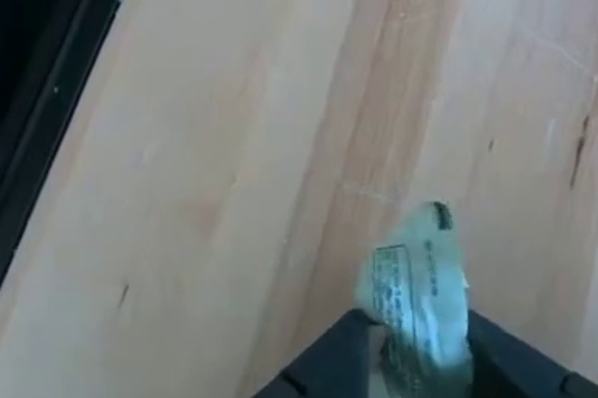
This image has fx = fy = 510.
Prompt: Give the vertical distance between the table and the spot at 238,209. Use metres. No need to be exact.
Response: 0.00 meters.

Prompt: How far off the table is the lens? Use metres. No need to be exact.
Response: 0.11 meters.

